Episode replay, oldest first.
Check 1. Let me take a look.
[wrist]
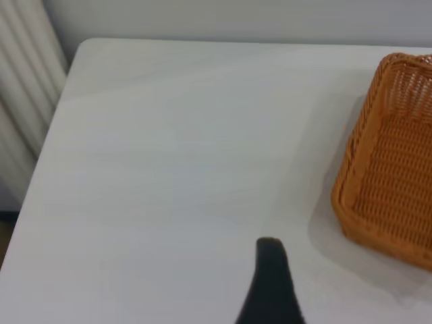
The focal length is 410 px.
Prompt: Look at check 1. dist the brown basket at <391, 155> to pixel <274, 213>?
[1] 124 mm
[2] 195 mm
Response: [2] 195 mm

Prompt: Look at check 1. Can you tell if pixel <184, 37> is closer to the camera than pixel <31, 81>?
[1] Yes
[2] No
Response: [2] No

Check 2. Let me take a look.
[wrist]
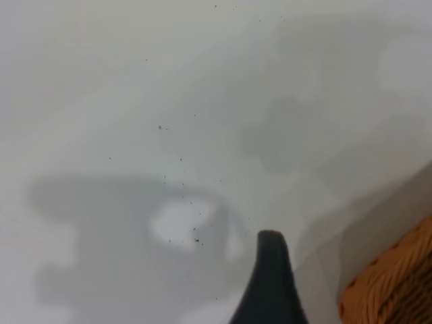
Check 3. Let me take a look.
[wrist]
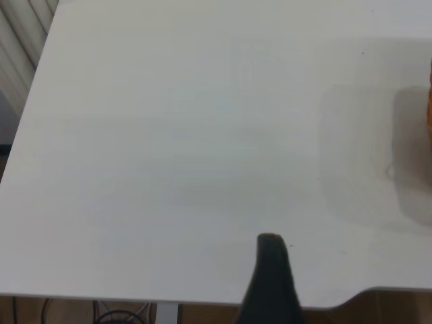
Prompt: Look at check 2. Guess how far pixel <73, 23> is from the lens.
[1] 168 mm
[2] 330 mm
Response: [2] 330 mm

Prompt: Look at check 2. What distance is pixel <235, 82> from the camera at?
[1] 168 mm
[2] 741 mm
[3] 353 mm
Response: [3] 353 mm

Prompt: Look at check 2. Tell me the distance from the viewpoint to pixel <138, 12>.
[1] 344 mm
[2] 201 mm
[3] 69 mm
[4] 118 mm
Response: [1] 344 mm

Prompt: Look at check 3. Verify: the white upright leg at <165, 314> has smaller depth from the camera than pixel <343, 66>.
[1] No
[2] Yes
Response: [1] No

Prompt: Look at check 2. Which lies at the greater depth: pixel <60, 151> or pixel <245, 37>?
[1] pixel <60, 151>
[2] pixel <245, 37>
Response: [2] pixel <245, 37>

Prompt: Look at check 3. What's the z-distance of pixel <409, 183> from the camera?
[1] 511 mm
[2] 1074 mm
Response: [1] 511 mm

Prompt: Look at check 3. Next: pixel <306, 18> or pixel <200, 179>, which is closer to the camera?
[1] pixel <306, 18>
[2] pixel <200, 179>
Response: [2] pixel <200, 179>

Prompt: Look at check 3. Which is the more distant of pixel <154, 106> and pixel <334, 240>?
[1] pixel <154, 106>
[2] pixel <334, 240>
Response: [1] pixel <154, 106>

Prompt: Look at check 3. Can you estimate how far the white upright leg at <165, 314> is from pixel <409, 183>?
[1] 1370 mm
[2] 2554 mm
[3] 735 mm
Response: [3] 735 mm

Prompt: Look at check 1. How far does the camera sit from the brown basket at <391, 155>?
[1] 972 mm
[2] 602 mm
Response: [2] 602 mm

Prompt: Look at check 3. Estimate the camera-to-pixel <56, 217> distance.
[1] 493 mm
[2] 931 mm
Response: [1] 493 mm

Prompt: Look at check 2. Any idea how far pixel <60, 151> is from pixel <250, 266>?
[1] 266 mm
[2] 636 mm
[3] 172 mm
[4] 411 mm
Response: [3] 172 mm

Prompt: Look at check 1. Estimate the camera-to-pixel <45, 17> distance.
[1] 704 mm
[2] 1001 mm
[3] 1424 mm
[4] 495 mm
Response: [1] 704 mm

